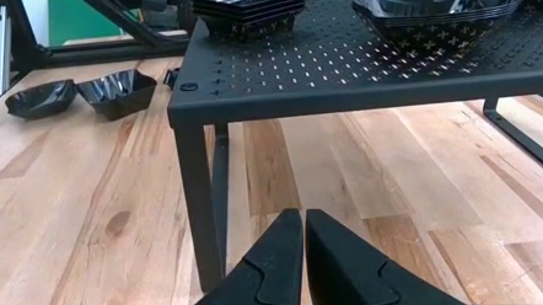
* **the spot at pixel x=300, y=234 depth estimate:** 88 millimetres
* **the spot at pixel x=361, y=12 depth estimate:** 254 millimetres
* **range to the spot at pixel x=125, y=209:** 351 millimetres
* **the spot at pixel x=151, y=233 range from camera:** 323 millimetres
